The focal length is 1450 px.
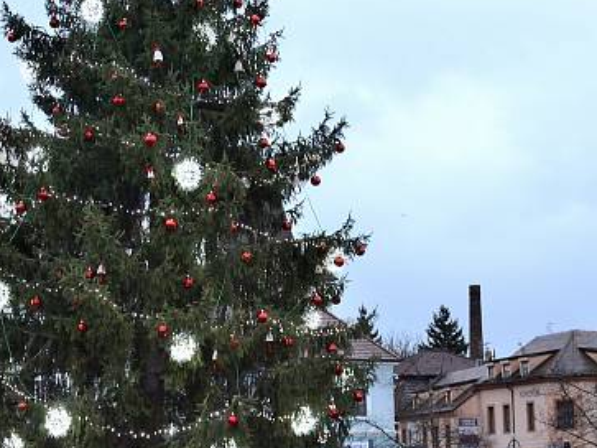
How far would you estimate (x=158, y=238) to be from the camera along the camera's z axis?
845 inches

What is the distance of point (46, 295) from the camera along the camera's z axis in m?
22.0

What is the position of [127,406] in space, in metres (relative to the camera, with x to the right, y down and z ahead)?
(-2.50, 2.65, 21.32)

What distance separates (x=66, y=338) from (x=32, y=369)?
1.05m

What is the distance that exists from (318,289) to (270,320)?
1.79 metres

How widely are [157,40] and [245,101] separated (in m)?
1.73

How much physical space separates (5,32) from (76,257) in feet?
15.1

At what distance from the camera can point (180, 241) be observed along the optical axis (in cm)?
2137

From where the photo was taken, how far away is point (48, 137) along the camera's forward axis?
22.9 m

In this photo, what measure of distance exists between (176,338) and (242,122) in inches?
166

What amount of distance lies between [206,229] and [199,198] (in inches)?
18.9

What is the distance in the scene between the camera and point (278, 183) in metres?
23.2

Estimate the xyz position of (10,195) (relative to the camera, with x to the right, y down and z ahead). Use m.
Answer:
(-4.53, -0.45, 22.90)

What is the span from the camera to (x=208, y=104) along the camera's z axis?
2341cm

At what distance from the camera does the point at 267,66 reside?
23.6 m

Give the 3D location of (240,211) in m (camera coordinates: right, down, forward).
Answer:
(-0.91, -0.20, 22.91)

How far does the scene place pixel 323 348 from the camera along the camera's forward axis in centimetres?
2206

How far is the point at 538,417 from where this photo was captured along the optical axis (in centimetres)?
7948
